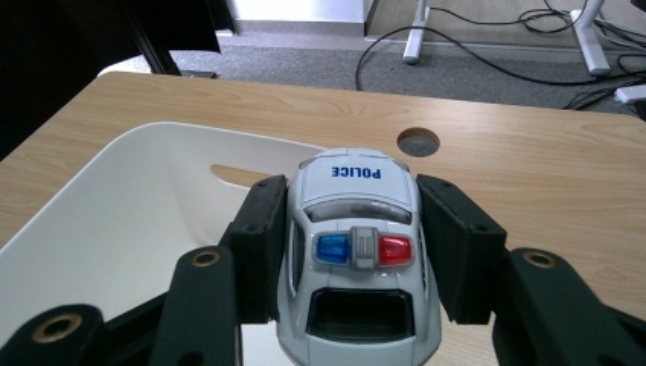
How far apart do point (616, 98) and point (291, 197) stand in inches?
65.42

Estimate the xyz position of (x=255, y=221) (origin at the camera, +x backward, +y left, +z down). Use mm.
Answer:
(-76, 15, 9)

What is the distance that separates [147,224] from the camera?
0.27 meters

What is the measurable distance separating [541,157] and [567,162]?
0.03 m

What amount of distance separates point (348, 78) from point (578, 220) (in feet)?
4.40

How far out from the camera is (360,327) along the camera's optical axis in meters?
0.08

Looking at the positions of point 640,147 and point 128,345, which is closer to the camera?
point 128,345

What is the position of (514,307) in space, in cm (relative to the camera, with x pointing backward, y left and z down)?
(-6.6, -3.9, 2.5)

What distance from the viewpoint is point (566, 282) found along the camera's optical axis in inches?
2.39

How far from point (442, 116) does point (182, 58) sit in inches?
70.63

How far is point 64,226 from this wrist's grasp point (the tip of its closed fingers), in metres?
0.20

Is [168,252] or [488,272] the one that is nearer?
[488,272]

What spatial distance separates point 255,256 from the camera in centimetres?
7.3

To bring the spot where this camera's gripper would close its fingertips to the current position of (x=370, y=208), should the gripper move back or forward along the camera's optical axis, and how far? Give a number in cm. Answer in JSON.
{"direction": "back", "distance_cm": 2.5}

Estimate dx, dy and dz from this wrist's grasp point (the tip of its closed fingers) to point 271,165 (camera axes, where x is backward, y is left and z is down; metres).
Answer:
(-0.118, 0.044, -0.018)

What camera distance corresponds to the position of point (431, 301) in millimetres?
82

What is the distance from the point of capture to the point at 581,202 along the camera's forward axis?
12.72 inches

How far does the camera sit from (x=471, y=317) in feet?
0.25

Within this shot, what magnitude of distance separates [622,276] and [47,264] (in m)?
0.43

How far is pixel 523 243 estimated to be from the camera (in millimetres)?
304

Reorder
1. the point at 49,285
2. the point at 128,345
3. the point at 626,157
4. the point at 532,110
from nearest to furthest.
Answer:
1. the point at 128,345
2. the point at 49,285
3. the point at 626,157
4. the point at 532,110

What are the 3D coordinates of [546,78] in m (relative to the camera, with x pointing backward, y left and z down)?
(-1.390, -0.947, -0.439)

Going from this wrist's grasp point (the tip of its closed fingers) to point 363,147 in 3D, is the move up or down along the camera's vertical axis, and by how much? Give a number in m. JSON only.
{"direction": "up", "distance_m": 0.049}

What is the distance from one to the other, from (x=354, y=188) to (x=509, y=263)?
0.04 metres

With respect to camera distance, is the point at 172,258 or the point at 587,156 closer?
the point at 172,258

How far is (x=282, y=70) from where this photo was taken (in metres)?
1.65

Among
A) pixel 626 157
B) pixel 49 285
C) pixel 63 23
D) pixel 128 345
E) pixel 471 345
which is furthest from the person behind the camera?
pixel 63 23
